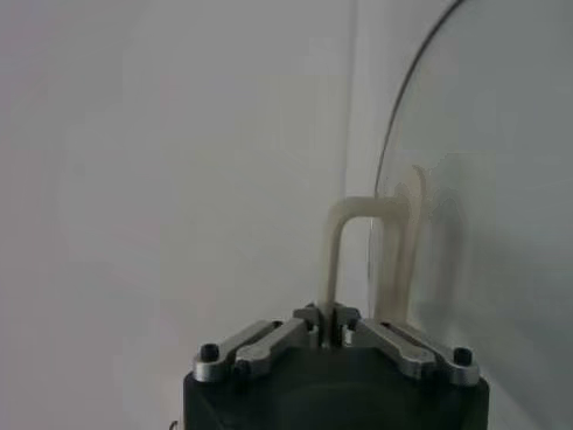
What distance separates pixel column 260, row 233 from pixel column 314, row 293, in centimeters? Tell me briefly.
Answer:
I get 11.8 centimetres.
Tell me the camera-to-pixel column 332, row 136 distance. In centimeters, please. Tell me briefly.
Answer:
I'd estimate 48.4 centimetres.
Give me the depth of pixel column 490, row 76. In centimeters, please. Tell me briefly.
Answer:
Close to 15.5 centimetres.
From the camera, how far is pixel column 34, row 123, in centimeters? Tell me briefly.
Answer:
46.7 centimetres.
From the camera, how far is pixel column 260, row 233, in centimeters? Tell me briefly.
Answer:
Its depth is about 51.9 centimetres.
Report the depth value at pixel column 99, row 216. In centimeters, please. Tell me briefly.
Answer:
50.5 centimetres, roughly.
